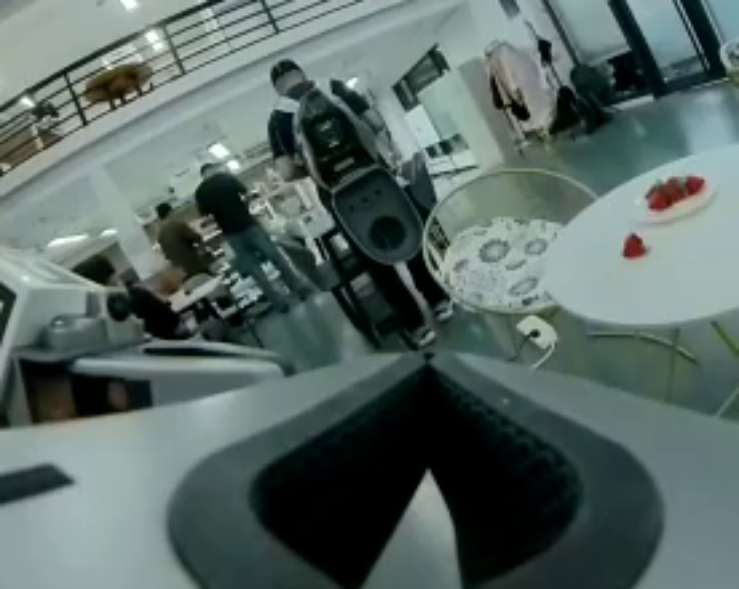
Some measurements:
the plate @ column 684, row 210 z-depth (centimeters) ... 49.3
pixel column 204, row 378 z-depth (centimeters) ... 19.8
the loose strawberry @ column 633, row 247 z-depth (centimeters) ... 49.9
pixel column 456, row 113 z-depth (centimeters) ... 480.2
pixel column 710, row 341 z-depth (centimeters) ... 102.2
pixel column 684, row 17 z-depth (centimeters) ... 249.5
